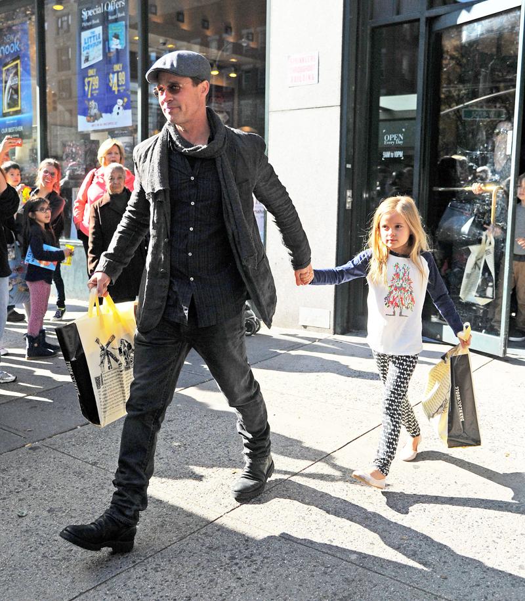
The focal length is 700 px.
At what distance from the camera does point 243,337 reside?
3338 millimetres

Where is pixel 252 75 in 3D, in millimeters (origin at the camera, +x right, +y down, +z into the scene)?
(-110, -2595, 8062)

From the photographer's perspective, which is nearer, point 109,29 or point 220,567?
point 220,567

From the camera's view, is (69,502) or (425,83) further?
(425,83)

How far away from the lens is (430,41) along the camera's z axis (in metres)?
6.74

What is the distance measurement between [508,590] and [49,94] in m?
9.76

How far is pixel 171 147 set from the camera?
10.3 feet

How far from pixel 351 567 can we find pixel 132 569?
91cm

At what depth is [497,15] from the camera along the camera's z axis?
6262mm

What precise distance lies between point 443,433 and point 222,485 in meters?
1.22

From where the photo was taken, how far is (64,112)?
10328mm

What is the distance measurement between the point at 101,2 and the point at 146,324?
787 centimetres

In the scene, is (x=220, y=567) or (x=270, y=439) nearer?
(x=220, y=567)

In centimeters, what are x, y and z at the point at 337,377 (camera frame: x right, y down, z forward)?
(62, 63, 577)

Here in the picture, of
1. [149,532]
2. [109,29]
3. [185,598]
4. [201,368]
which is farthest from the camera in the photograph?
[109,29]

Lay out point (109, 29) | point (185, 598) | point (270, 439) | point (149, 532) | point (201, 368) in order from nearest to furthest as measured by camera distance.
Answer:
point (185, 598)
point (149, 532)
point (270, 439)
point (201, 368)
point (109, 29)

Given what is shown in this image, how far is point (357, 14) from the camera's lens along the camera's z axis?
22.9 ft

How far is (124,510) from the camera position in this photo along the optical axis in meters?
2.97

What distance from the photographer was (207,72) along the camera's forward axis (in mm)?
3041

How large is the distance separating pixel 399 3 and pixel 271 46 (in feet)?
4.63

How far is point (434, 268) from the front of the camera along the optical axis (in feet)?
12.5

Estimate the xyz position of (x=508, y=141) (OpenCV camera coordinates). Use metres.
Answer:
(2.23, -1.44, 6.34)

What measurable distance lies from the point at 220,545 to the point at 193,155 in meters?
1.73
